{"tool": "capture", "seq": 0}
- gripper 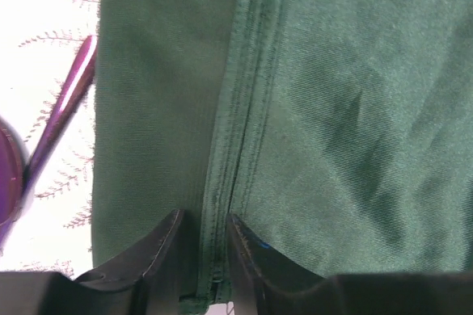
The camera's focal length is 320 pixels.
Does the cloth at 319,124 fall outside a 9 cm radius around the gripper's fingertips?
No
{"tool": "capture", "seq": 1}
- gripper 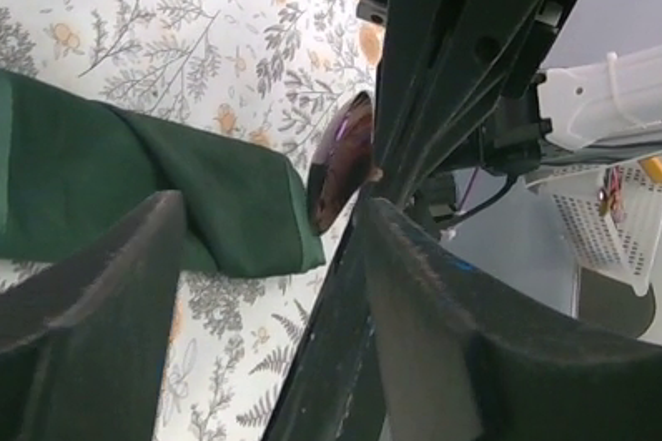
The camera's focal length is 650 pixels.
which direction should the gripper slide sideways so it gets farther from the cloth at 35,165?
right
